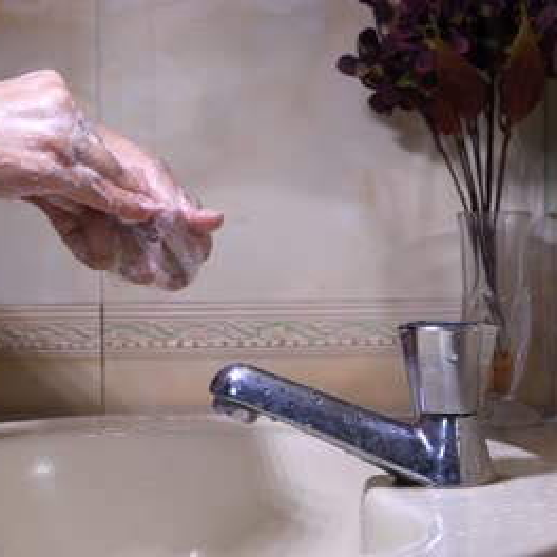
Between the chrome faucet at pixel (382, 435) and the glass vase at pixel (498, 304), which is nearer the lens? chrome faucet
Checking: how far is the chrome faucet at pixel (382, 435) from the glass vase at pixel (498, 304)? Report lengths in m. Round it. 0.3
